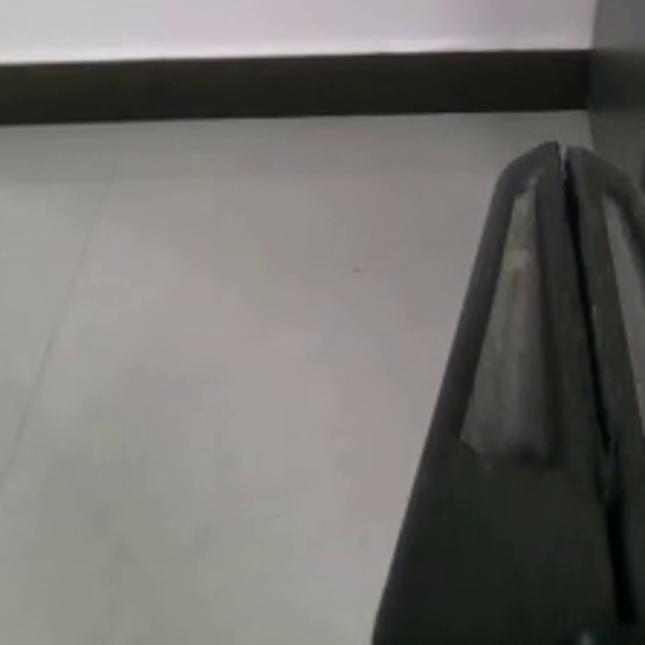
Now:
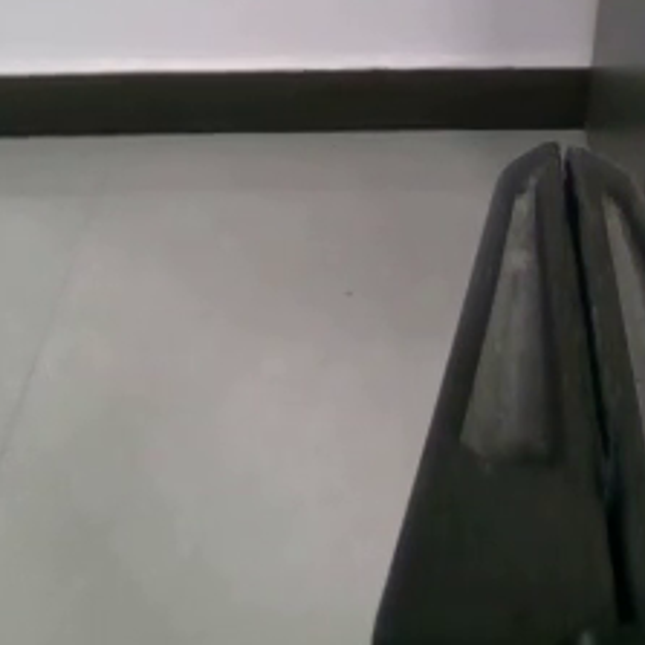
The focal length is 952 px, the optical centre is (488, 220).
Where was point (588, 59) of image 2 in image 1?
[587, 41]
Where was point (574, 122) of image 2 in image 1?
[575, 103]
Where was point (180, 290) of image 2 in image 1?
[192, 272]
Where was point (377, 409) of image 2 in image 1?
[386, 384]
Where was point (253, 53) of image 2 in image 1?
[259, 41]
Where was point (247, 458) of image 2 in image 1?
[260, 432]
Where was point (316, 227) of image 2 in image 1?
[324, 210]
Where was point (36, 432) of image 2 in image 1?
[55, 409]
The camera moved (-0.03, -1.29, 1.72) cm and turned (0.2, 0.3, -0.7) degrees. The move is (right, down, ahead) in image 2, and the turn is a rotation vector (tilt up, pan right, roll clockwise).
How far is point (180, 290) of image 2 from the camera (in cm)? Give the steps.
Same point in image 1: (192, 272)
Lens distortion: small
Corrected for the turn = (192, 272) rotated by (-0.2, -0.3, 0.7) degrees = (186, 272)
Shift in y = 272 − 290 = -18 px
Pixels from centre = 272 − 220 = 52 px
Depth = (focal length × move down − pixels from centre × move ahead) / shift = (952 × (-1.29) − 52 × 1.72) / (-18) = (-1228.08 − 89.44) / (-18) = -1317.52 / (-18) = 73.2 cm
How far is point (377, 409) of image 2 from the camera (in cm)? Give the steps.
Same point in image 1: (386, 384)
Lens distortion: small
Corrected for the turn = (386, 384) rotated by (-0.2, -0.3, 0.7) degrees = (379, 386)
Shift in y = 386 − 409 = -23 px
Pixels from centre = 386 − 220 = 166 px
Depth = (focal length × move down − pixels from centre × move ahead) / shift = (952 × (-1.29) − 166 × 1.72) / (-23) = (-1228.08 − 285.52) / (-23) = -1513.6 / (-23) = 65.8 cm
